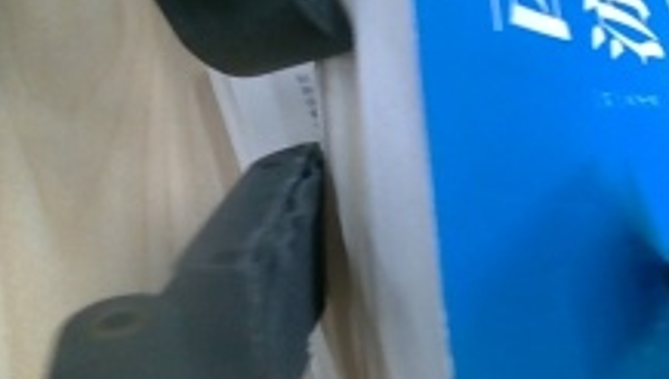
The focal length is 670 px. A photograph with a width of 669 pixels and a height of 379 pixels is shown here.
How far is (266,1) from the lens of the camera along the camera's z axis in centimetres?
8.7

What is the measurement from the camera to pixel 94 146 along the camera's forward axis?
0.145m

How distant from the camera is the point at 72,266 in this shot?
12.9cm

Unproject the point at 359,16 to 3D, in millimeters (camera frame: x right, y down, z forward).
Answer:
(3, -23, 88)

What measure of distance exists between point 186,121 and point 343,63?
0.213ft

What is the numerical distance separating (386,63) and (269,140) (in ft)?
0.222

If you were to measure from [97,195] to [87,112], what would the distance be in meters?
0.022

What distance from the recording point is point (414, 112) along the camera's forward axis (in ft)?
0.283

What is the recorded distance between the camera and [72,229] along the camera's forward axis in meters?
0.134

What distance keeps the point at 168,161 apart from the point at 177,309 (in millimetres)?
84

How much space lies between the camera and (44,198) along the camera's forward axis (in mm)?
137

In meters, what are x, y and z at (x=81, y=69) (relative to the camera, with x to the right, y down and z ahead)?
(-0.054, -0.027, 0.156)

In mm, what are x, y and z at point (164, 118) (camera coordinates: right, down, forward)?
(-36, -15, 151)

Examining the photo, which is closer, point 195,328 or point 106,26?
point 195,328

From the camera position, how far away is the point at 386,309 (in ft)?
0.299

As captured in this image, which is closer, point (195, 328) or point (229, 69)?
point (195, 328)

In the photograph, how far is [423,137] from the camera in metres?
0.087

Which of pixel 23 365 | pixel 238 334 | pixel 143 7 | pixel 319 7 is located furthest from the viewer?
pixel 143 7

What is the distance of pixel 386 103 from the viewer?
0.287 ft

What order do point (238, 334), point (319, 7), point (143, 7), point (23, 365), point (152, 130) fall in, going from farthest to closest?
1. point (143, 7)
2. point (152, 130)
3. point (23, 365)
4. point (319, 7)
5. point (238, 334)

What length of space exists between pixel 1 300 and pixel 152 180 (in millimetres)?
33
